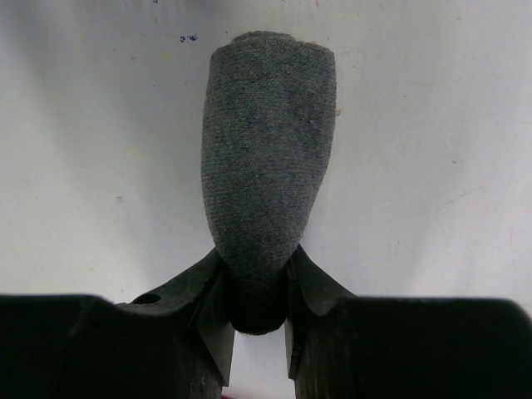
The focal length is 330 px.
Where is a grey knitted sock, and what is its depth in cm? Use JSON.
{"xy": [270, 103], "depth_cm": 9.4}
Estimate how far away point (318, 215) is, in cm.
15.2
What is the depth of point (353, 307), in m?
0.034
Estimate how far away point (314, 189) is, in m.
0.108
